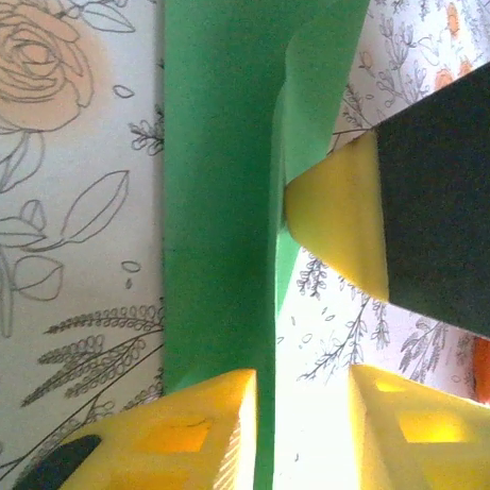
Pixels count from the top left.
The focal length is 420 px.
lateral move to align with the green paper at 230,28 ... left by 2.1 centimeters
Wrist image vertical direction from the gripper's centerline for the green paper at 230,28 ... up
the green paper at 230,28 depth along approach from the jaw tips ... 6.3 centimeters
